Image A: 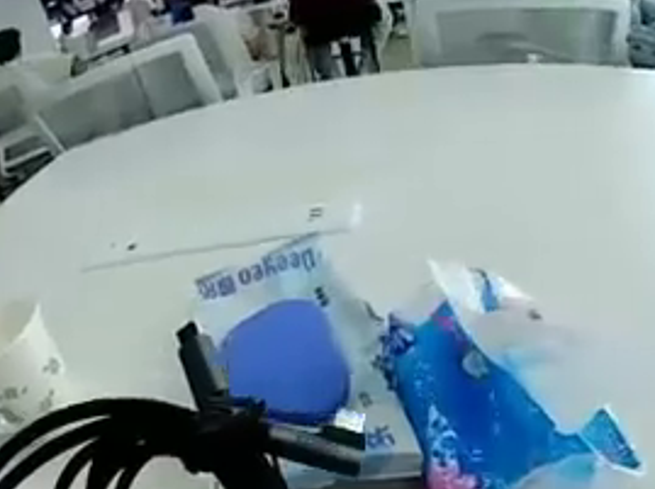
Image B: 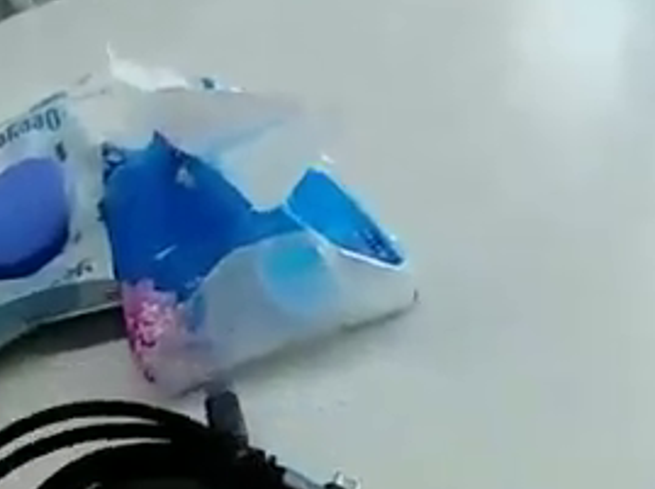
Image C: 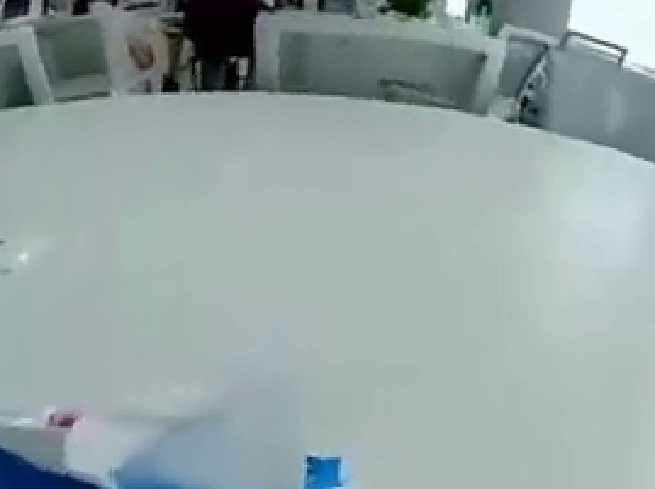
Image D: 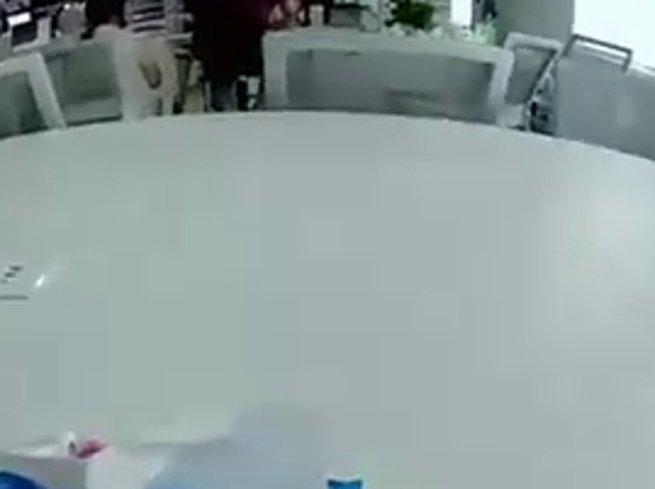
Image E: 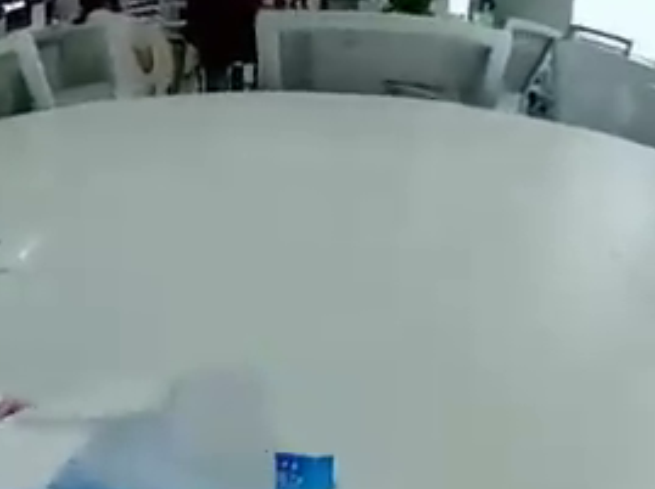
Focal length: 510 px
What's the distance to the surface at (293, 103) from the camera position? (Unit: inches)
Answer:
32.1 in
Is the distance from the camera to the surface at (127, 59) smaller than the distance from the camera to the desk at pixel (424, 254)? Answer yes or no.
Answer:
No
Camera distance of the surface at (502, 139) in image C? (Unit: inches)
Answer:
31.0 in
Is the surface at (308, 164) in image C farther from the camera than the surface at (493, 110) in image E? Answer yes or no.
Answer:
No
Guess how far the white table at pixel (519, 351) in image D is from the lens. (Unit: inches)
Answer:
12.1 in
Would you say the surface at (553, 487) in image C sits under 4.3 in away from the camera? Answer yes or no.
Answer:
No
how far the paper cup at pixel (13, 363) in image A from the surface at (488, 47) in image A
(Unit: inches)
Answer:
38.8 in
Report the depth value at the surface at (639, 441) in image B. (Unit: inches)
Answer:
6.1 in
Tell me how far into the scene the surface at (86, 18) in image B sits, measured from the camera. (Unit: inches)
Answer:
25.1 in
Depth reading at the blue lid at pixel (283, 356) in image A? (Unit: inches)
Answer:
12.4 in
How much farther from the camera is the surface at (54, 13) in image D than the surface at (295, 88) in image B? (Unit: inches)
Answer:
112.4 in
